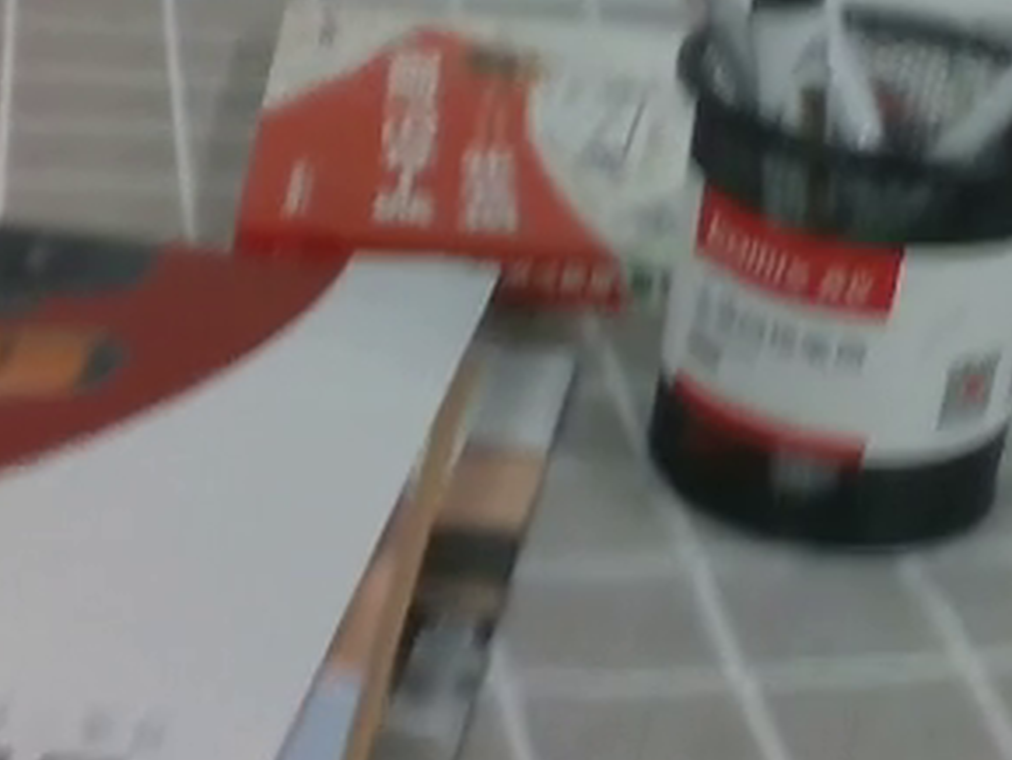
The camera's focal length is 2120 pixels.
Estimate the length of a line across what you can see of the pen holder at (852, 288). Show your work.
True size ≈ 12.6 cm
Edges: (838, 548), (882, 11)
Size in the image = √((882 − 838)² + (548 − 11)²) = 539 px
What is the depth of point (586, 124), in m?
0.631
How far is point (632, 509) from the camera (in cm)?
47.5
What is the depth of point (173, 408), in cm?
46.3
